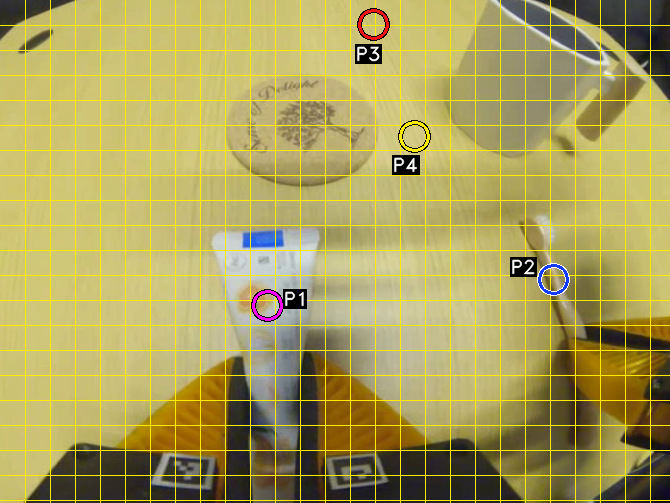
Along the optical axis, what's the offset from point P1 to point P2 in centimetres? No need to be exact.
8
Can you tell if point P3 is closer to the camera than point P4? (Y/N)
N
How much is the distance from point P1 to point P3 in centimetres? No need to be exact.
32
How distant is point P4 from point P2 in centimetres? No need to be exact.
14
